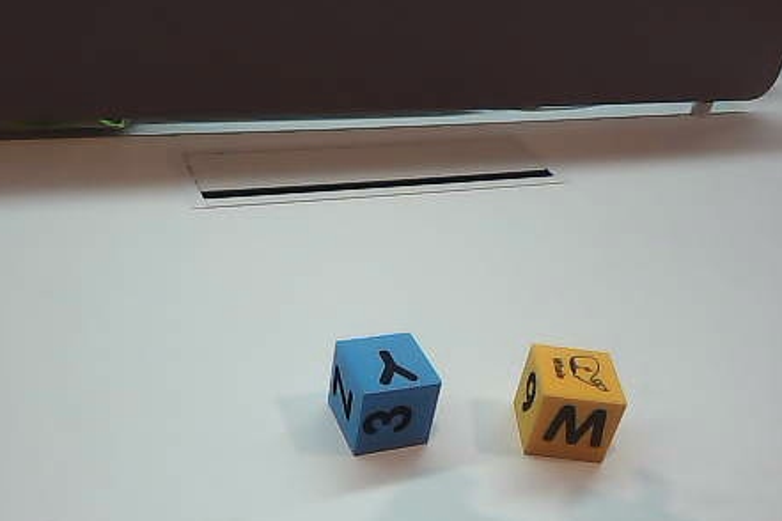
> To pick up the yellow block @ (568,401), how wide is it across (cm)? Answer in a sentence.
The real-world width of the yellow block @ (568,401) is close to 6.8cm.
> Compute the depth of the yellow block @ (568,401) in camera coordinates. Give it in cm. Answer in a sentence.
The distance from the camera to the yellow block @ (568,401) is 47.5cm.
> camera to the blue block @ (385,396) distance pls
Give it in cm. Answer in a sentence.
The blue block @ (385,396) is at a depth of 46.1cm.
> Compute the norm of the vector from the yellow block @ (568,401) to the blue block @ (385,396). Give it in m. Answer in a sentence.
A straight line from the yellow block @ (568,401) to the blue block @ (385,396) would be 0.109m long.
